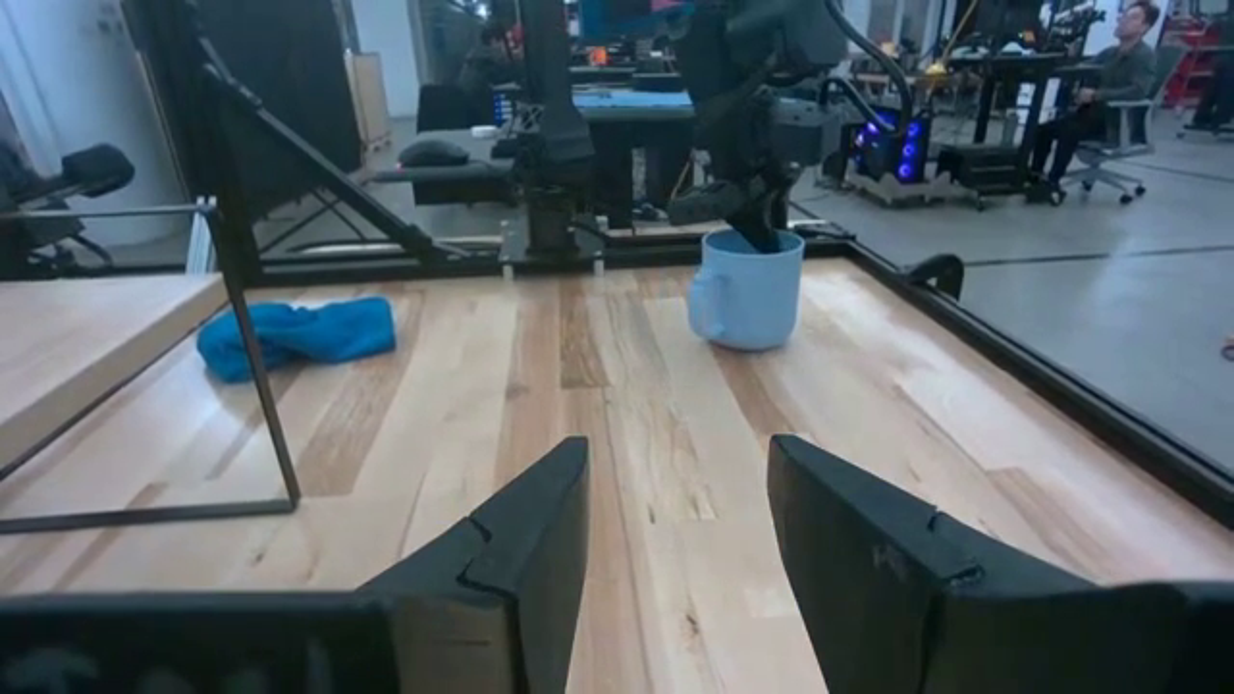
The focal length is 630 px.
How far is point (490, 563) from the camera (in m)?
0.062
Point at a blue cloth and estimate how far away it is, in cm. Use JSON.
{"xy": [336, 334], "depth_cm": 55.7}
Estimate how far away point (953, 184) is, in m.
4.666
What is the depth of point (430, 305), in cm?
66.9
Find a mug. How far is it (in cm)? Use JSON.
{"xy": [743, 297], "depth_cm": 52.9}
